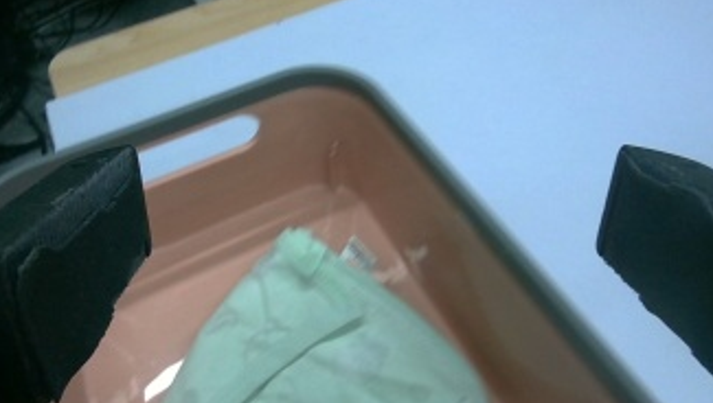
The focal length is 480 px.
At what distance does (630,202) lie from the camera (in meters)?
0.081

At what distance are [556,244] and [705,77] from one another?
207 mm

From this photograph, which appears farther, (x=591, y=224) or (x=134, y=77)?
(x=134, y=77)

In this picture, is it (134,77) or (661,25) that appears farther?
(661,25)

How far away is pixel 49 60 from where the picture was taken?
1516 millimetres

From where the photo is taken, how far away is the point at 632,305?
0.849ft

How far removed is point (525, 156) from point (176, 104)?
0.254 m

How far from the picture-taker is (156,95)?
35.8 cm

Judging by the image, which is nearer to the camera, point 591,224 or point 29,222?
point 29,222

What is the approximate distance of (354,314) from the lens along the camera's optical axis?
0.815 ft

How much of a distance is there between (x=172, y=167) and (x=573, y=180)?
0.860 feet

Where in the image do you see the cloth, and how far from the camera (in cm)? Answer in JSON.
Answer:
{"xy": [334, 366], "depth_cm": 23.6}

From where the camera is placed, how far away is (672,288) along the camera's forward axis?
74mm

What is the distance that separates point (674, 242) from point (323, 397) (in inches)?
7.45

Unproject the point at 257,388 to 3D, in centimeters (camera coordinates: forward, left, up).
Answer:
(23.1, 4.8, -9.0)

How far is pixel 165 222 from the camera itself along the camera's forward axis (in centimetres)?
26.5

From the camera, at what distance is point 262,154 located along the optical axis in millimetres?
263

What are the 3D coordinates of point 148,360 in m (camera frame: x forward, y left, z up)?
(0.244, 0.108, -0.082)
